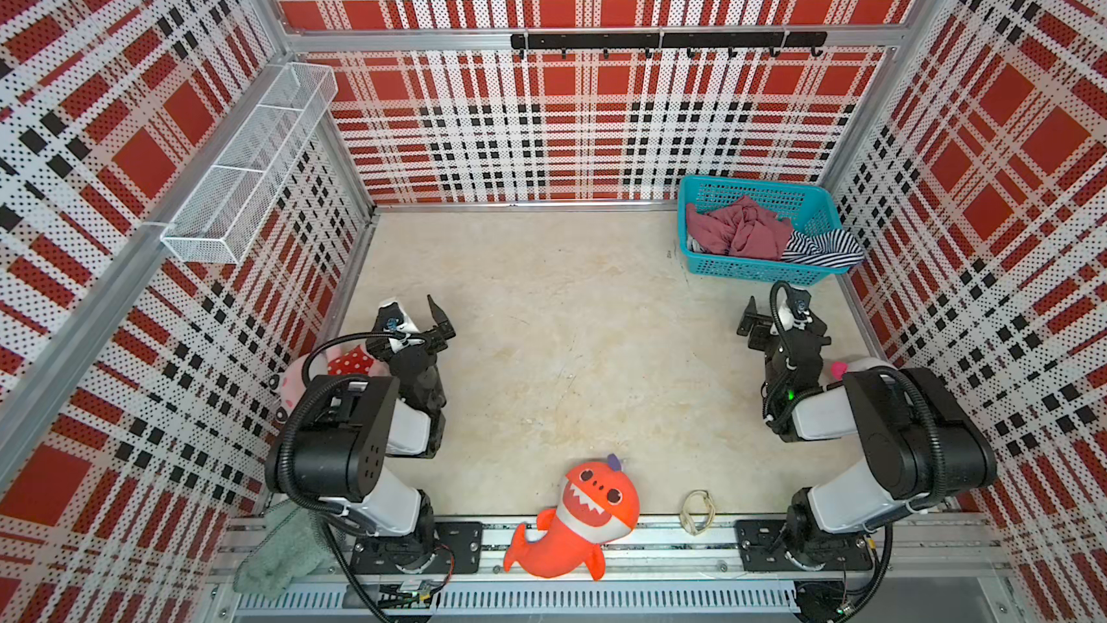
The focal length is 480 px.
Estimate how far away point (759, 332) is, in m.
0.843
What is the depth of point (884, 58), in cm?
95.9
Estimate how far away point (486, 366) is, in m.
0.967
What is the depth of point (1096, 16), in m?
0.605
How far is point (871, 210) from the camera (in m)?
1.061
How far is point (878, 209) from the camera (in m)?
1.037
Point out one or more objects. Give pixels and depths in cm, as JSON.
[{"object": "white wire mesh shelf", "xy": [218, 223], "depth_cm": 69.8}, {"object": "clear plastic ring loop", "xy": [700, 491], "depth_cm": 79.7}, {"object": "red shark plush toy", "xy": [602, 490], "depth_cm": 72.2}]
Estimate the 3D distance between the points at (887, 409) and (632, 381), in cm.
50.2
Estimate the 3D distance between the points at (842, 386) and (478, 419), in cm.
62.0
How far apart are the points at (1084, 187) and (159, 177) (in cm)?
124.7
